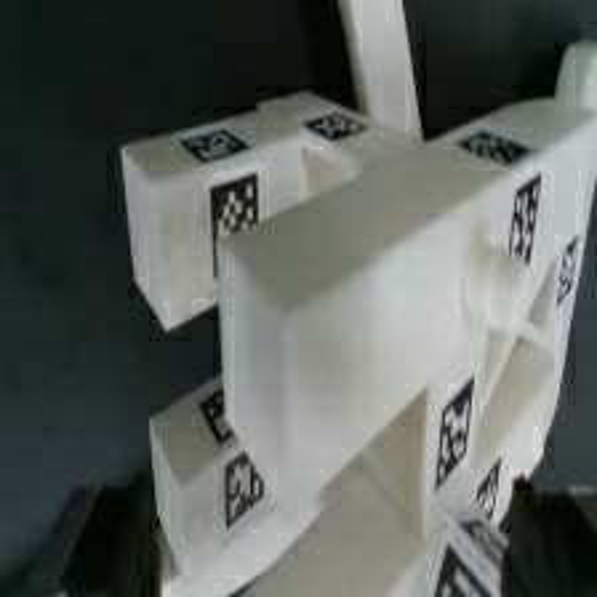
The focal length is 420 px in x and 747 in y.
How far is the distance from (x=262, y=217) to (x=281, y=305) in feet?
0.264

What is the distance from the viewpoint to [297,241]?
112 mm

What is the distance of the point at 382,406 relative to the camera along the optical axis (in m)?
0.119

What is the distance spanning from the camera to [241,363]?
110 mm

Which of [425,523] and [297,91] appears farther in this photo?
[297,91]

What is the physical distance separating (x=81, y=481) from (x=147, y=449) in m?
0.040

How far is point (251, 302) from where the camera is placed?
10.2 cm

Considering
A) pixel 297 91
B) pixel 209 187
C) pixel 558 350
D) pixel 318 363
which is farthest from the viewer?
pixel 558 350

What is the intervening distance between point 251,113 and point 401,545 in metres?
0.120

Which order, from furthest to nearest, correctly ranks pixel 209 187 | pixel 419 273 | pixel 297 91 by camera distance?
pixel 297 91
pixel 209 187
pixel 419 273

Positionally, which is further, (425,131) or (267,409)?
(425,131)

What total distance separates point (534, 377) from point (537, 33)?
0.328ft

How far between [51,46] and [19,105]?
0.023 metres

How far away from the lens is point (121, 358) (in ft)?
0.754

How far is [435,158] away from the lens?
0.152 metres

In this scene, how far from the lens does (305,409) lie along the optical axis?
9.9cm

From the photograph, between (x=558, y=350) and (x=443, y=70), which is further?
(x=558, y=350)

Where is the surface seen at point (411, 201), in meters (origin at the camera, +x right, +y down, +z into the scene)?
(0.034, -0.016, 0.130)

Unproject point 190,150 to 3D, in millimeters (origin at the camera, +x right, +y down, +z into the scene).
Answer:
(-43, -31, 160)

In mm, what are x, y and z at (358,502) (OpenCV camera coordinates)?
(22, 46, 166)

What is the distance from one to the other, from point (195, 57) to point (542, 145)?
15.1cm

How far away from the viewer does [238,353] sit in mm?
110

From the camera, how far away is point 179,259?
15.0 centimetres
